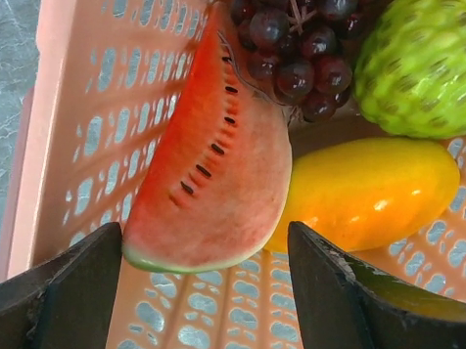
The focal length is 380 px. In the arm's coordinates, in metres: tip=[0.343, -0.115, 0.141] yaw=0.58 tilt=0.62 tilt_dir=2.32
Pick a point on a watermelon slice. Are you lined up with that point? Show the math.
Watermelon slice: pixel (209, 200)
Going straight down, the gripper lands at: (204, 223)
Error right in the picture ≈ 0.001 m
Error up in the picture ≈ 0.007 m
Picture right, in the arm's axes = (cos(yaw), sin(yaw)) = (cos(0.58), sin(0.58)) = (0.836, 0.548)
Picture up, in the arm's axes = (-sin(yaw), cos(yaw)) = (-0.548, 0.836)
Move = error right × picture right + error up × picture up = 0.001 × (0.836, 0.548) + 0.007 × (-0.548, 0.836) = (-0.003, 0.006) m
Target = tip + move = (0.343, -0.115) + (-0.003, 0.006) = (0.340, -0.109) m
Length of the move = √((-0.003)² + 0.006²) = 0.007 m
Lined up (within 0.02 m)? 0.007 < 0.02, so yes
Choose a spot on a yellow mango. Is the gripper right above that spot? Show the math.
Yellow mango: pixel (366, 192)
Going straight down, the gripper lands at: (204, 223)
Error right in the picture ≈ 0.076 m
Error up in the picture ≈ 0.001 m
Picture right, in the arm's axes = (cos(yaw), sin(yaw)) = (cos(0.58), sin(0.58)) = (0.836, 0.548)
Picture up, in the arm's axes = (-sin(yaw), cos(yaw)) = (-0.548, 0.836)
Move = error right × picture right + error up × picture up = 0.076 × (0.836, 0.548) + 0.001 × (-0.548, 0.836) = (0.063, 0.042) m
Target = tip + move = (0.343, -0.115) + (0.063, 0.042) = (0.406, -0.073) m
Length of the move = √(0.063² + 0.042²) = 0.076 m
Lined up (within 0.02 m)? 0.076 ≥ 0.02, so no
